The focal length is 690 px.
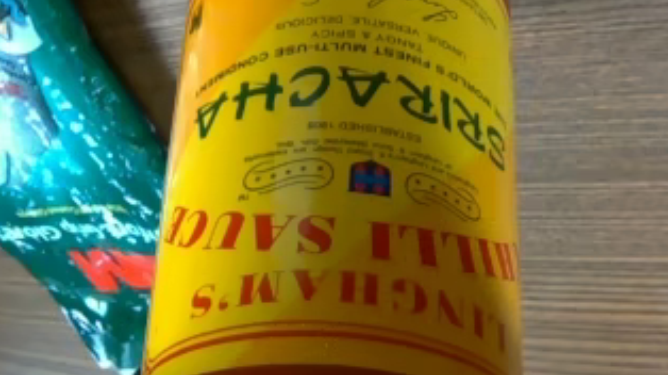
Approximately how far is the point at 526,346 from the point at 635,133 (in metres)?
0.119

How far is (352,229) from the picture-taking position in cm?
8.1

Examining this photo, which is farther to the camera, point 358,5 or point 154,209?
point 154,209

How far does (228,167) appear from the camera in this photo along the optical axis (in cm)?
8.8

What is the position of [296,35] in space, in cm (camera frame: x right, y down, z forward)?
(-0.5, -2.1, 9.3)

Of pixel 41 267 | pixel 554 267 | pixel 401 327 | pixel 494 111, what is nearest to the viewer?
pixel 401 327

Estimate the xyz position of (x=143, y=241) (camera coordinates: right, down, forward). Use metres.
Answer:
(-0.078, 0.022, 0.282)

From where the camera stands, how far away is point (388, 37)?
3.63 inches

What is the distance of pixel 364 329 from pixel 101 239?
0.785 feet

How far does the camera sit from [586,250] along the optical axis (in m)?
0.242

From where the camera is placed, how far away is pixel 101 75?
226 mm

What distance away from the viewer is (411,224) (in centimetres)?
8.3

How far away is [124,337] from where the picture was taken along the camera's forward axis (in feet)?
1.164

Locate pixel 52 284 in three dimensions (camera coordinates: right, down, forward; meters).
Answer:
(-0.140, 0.048, 0.343)

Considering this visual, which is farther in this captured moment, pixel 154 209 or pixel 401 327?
pixel 154 209

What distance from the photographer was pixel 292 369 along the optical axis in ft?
0.245

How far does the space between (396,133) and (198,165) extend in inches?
1.06

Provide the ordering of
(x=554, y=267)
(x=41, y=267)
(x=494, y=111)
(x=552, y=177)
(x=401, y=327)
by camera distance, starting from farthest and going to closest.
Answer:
(x=41, y=267), (x=554, y=267), (x=552, y=177), (x=494, y=111), (x=401, y=327)

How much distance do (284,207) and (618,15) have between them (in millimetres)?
135

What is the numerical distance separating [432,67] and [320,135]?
0.020 meters

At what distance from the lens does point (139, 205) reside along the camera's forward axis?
0.865 ft

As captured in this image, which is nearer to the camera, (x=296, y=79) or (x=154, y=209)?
(x=296, y=79)

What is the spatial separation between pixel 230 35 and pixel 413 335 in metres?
0.049
